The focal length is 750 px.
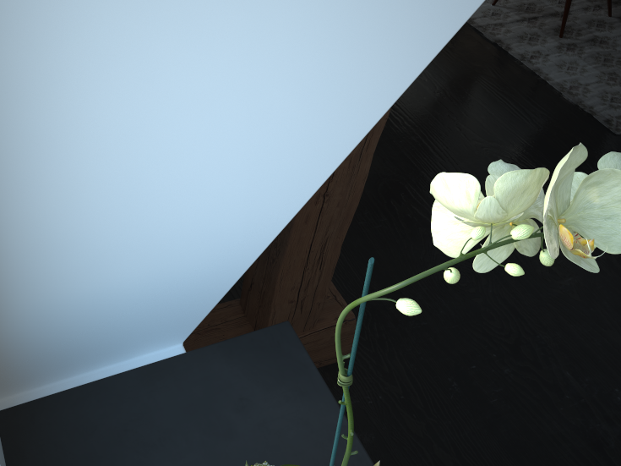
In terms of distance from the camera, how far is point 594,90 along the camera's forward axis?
3.10 m

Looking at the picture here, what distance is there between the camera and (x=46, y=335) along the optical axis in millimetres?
681

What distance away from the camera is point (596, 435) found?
1.88 meters

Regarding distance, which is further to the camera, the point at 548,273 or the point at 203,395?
the point at 548,273

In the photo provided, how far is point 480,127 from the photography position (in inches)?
112

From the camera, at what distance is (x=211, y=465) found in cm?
68

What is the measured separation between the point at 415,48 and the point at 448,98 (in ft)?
7.87

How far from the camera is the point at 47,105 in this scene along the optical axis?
0.53m

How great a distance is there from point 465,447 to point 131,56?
152cm

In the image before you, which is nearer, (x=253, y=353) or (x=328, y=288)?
(x=253, y=353)

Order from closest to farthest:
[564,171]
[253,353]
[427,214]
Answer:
[564,171]
[253,353]
[427,214]

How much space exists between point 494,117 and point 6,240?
2541 millimetres

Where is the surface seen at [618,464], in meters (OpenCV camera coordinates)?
(0.73, 0.55, 1.83)

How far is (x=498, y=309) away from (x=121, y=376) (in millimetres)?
1602

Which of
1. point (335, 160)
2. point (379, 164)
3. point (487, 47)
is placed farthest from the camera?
point (487, 47)

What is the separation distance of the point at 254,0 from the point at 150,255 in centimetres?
25

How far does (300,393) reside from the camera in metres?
0.74

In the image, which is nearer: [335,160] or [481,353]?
[335,160]

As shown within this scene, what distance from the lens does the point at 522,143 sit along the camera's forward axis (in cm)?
279

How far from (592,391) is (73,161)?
1737mm

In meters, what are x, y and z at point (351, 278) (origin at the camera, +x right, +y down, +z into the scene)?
(0.12, 0.13, 2.21)

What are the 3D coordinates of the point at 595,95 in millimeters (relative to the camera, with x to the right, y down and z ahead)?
(1143, -555, 3074)

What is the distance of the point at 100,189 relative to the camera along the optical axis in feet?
1.98
